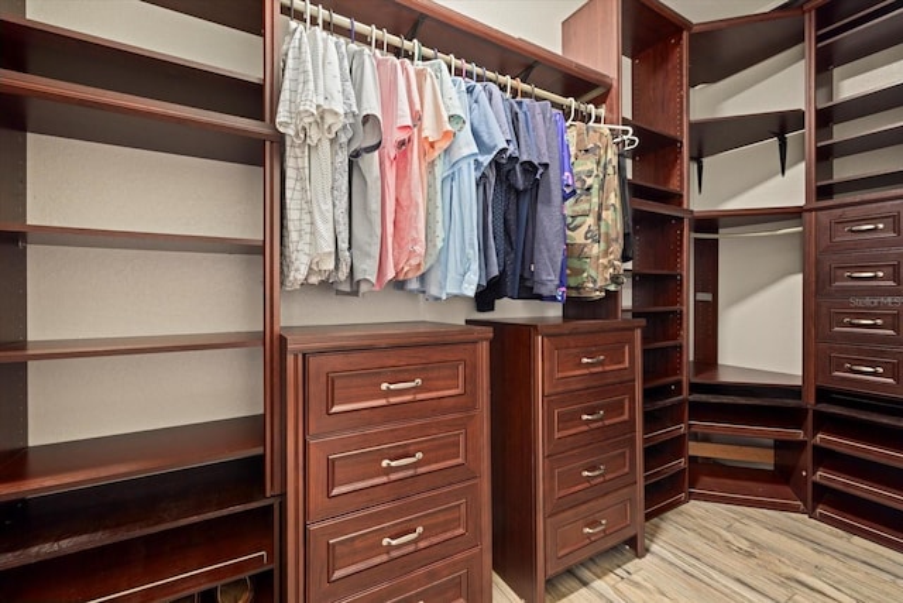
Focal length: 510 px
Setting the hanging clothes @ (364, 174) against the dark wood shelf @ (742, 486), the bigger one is the hanging clothes.
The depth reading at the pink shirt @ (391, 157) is 1.57 m.
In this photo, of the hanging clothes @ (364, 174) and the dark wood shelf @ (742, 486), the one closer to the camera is the hanging clothes.
